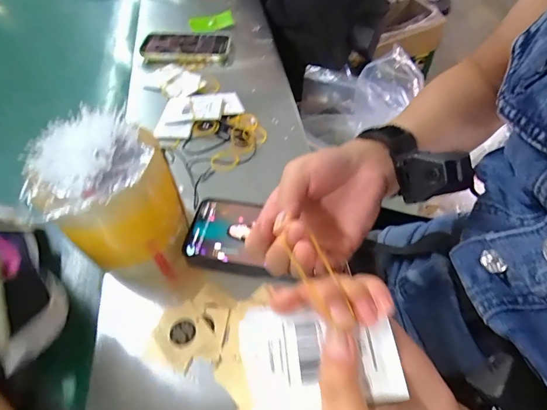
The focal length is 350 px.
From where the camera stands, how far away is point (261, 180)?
0.449m

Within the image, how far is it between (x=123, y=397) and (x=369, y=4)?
0.854 m

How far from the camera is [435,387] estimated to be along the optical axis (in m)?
0.201

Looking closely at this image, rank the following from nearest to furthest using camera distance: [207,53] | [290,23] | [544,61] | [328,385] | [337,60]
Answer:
1. [328,385]
2. [544,61]
3. [207,53]
4. [290,23]
5. [337,60]

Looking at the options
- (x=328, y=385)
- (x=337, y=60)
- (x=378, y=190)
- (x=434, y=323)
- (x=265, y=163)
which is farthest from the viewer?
(x=337, y=60)

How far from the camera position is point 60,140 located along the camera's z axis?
0.285 metres

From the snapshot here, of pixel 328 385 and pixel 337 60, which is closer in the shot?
pixel 328 385

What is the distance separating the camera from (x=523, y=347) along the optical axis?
213 millimetres

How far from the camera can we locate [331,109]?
0.744 meters

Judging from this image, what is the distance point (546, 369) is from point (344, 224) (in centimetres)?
14.5

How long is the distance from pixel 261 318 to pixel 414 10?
162.2 cm

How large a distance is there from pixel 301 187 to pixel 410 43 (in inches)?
50.63

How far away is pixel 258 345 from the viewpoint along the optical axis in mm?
185

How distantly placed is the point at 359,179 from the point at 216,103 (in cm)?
30.6

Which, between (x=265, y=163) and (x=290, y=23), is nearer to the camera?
(x=265, y=163)

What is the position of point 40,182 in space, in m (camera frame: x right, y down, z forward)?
(-0.180, -0.017, 0.272)

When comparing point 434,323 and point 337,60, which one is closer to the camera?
point 434,323

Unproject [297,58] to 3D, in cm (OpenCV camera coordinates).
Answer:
(5.2, -31.6, 76.0)

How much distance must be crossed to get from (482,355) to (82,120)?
1.223ft

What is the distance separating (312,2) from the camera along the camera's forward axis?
75.6cm

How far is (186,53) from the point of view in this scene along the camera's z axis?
587 millimetres

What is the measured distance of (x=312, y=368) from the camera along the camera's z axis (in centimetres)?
17.9

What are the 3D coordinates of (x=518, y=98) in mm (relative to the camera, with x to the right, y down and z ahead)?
(145, -63, 208)
